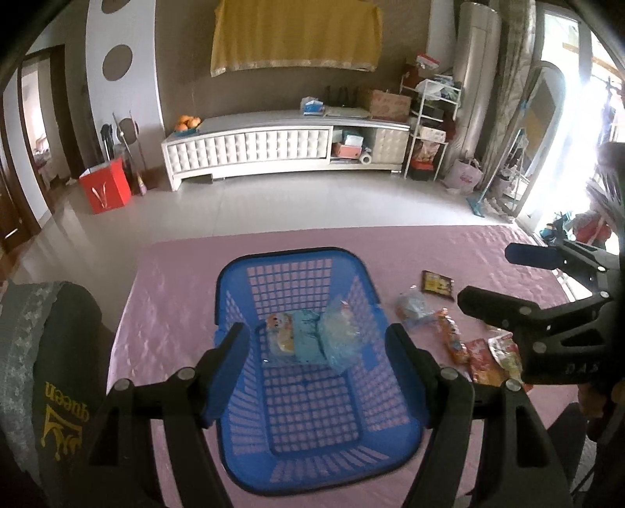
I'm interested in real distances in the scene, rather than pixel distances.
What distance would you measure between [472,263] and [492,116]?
181.6cm

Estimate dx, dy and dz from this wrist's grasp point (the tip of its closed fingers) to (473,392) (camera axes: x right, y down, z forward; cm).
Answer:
(5.2, 0.8, -7.3)

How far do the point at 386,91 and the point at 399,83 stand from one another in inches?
11.42

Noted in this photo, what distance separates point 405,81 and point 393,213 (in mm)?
1135

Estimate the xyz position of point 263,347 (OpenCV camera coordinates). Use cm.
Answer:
(-7.9, 12.7, 33.7)

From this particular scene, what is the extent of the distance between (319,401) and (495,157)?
7.133 ft

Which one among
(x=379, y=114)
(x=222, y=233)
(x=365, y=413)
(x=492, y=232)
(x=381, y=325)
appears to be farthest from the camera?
(x=379, y=114)

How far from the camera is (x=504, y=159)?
1.495m

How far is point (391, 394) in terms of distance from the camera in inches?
8.16

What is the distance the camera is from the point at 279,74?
129.0 cm

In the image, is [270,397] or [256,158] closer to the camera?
[270,397]

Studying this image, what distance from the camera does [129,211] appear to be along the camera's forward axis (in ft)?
4.277

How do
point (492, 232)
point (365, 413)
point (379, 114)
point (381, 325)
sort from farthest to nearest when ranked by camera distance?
point (379, 114) > point (492, 232) > point (365, 413) > point (381, 325)

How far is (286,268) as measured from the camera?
0.308 m

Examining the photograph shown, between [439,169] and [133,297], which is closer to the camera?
[133,297]

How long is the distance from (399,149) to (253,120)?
1055mm

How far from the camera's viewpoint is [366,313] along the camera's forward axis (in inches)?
10.57

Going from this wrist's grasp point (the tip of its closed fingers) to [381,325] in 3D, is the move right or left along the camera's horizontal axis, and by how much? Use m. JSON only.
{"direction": "right", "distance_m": 0.070}

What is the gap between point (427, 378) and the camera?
67 millimetres

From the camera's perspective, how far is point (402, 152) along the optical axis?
158.8cm

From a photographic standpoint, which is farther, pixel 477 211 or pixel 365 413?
pixel 477 211

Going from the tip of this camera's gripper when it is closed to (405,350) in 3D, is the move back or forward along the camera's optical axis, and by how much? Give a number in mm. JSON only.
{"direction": "back", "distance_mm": 47}

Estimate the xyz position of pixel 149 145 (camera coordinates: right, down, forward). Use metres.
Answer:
(-1.329, -0.929, 1.401)

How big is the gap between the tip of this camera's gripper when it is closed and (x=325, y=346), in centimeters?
18.4

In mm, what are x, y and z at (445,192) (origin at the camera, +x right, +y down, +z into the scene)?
(1017, -544, 1622)

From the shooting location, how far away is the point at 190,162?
134.6cm

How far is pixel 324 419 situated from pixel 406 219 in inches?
50.95
